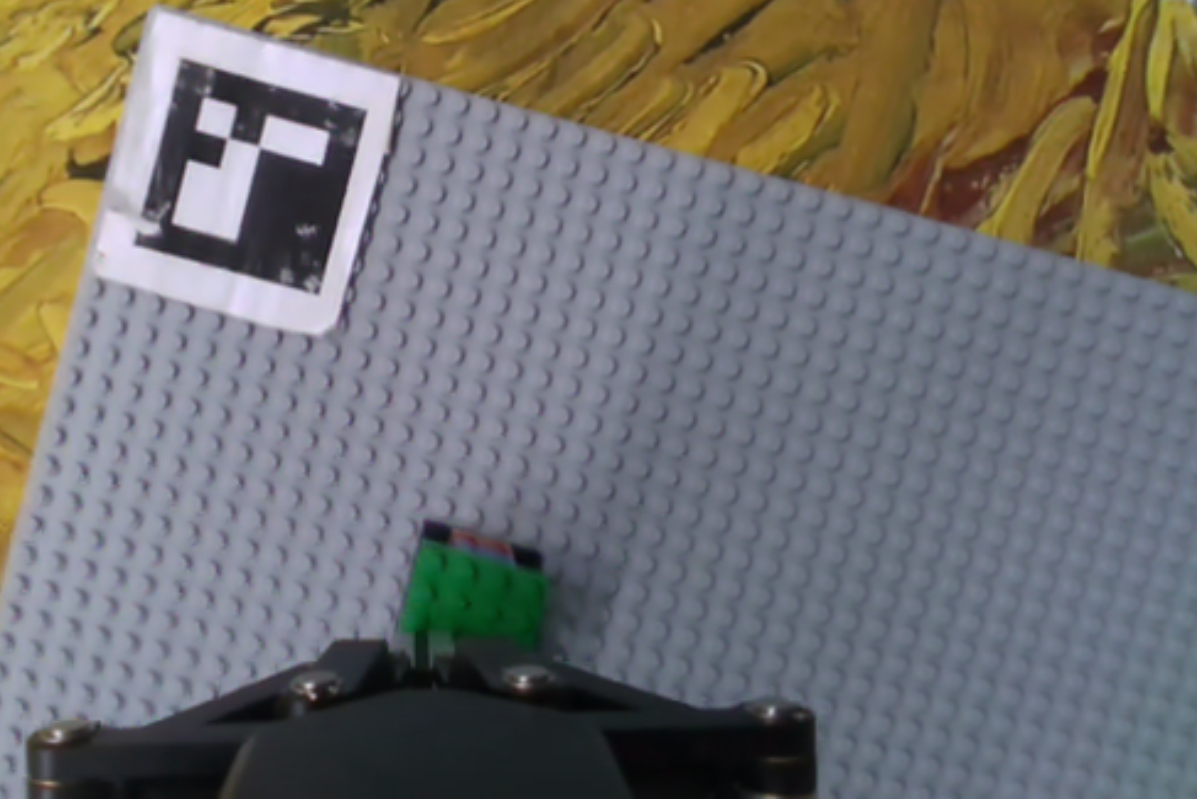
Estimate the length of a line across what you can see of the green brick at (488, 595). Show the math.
Real size ~ 3.4 cm
Endpoints: (408, 586), (547, 603)
Apparent size = sqrt((547 - 408)**2 + (603 - 586)**2) = 140 px
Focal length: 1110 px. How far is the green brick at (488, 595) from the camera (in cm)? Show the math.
Depth = focal length * real size / apparent size = 1110 * 3.4 / 140 = 27.0 cm
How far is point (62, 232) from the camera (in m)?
0.291
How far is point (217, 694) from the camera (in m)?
0.296
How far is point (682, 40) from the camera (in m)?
0.291
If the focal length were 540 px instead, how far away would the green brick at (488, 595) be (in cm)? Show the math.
Depth = focal length * real size / apparent size = 540 * 3.4 / 140 = 13.1 cm
